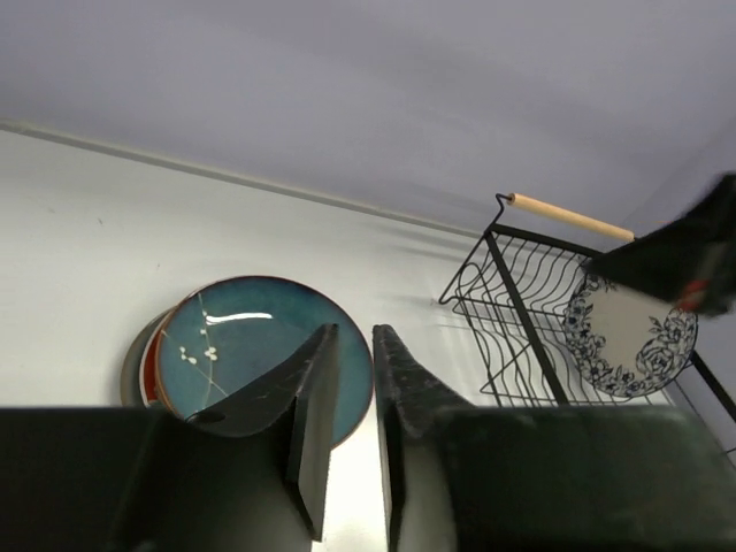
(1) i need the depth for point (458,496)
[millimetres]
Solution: Roughly 30 mm
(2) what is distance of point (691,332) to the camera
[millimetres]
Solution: Roughly 565 mm
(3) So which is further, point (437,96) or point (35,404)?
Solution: Point (437,96)
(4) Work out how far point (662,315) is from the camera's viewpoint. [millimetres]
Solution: Roughly 601 mm
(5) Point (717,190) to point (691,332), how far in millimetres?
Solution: Roughly 331 mm
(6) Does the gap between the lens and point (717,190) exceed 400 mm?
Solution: No
